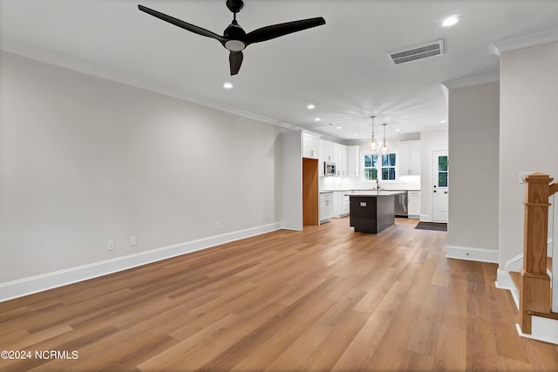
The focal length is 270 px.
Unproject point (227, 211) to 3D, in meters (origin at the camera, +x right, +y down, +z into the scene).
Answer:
(-1.09, 0.53, 5.71)

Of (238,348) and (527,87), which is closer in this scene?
(238,348)

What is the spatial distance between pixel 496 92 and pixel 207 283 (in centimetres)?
499

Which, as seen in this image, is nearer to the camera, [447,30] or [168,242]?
[447,30]

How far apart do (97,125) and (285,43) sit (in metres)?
2.77

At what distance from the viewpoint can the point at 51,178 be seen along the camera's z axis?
3344 millimetres

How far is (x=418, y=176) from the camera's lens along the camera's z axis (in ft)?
30.2

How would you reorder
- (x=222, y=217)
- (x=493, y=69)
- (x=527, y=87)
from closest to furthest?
(x=527, y=87) → (x=493, y=69) → (x=222, y=217)

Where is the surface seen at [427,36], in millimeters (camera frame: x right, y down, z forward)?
(1614, -1628, 2949)

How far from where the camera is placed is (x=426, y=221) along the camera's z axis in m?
8.23

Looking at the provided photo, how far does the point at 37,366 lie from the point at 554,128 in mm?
5102

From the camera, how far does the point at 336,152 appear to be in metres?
9.43

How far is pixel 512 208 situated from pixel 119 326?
4256 mm

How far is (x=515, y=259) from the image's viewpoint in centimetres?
305

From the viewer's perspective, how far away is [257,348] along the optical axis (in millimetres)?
2047

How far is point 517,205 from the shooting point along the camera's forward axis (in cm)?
307

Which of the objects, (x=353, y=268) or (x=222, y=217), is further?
(x=222, y=217)

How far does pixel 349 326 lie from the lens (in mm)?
2354

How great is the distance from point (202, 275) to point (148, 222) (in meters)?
1.38

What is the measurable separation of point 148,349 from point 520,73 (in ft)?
15.1

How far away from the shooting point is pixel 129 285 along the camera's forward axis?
11.1ft

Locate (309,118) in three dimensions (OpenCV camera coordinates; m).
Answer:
(0.76, -1.68, 6.69)

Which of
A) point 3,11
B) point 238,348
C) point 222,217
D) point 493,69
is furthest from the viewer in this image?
point 222,217
